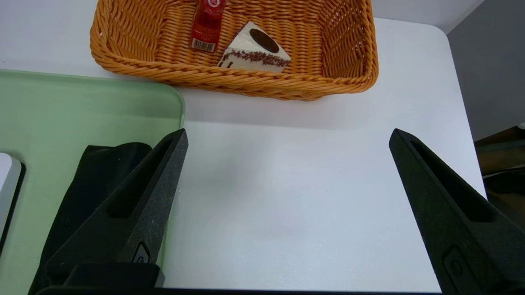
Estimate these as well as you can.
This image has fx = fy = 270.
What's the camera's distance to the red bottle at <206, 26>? 30.3cm
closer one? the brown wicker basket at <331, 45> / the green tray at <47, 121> the green tray
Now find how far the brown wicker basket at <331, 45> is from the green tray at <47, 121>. 36.7cm
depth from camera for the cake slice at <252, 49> 28.1cm
